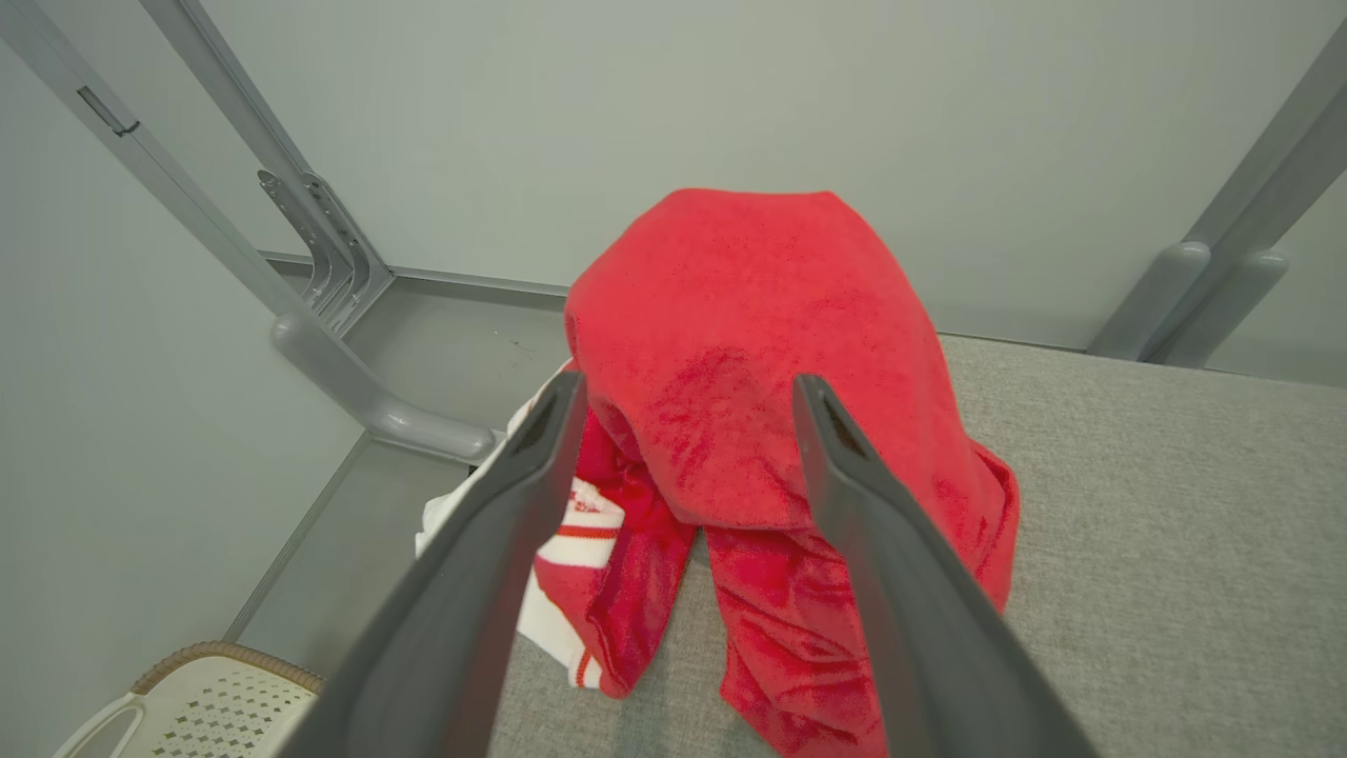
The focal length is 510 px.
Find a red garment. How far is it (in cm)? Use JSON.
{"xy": [738, 315], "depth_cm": 14.5}
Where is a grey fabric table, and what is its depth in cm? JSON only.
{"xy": [1157, 506], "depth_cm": 18.2}
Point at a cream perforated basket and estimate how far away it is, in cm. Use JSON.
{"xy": [194, 711], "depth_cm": 41.7}
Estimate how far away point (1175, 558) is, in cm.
16.9
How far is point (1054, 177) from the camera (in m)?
0.42
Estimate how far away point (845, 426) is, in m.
0.09
